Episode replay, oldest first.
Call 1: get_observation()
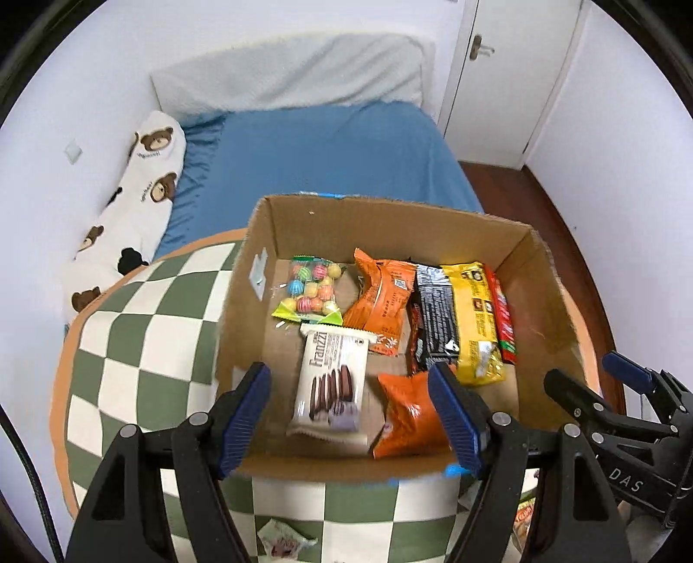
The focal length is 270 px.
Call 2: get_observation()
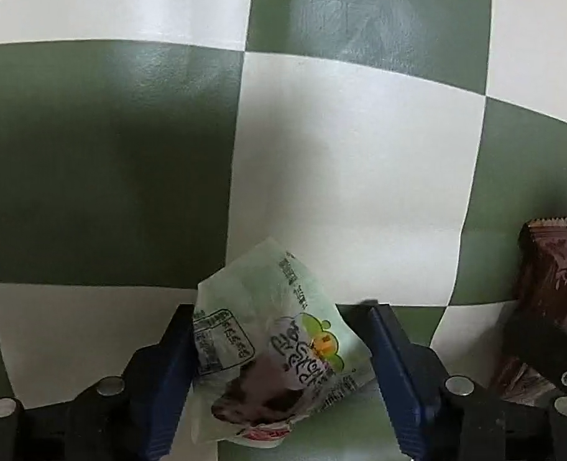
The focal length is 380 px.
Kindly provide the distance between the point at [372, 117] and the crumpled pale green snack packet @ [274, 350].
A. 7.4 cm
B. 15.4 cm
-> A
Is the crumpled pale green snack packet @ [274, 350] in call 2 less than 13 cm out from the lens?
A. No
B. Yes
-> B
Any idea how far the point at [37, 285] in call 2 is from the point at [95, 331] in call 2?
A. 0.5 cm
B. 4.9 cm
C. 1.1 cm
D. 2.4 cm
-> D
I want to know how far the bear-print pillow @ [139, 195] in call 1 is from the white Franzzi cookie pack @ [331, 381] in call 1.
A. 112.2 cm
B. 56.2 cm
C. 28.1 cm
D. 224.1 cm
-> A
